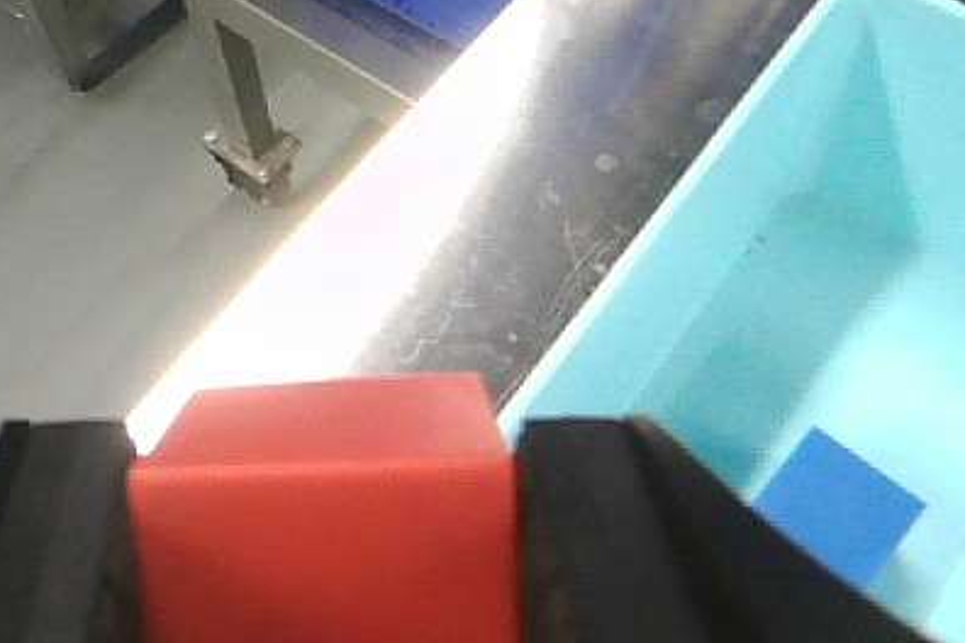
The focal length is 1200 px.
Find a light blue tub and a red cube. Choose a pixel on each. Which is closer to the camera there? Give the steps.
Light blue tub: at (871, 242), depth ~ 41.0 cm
Red cube: at (322, 583), depth ~ 10.3 cm
Comparison: 10.3 < 41.0
Closer to the camera: red cube
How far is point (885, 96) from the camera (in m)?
0.37
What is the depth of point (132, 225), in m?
1.39
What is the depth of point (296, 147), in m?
1.33
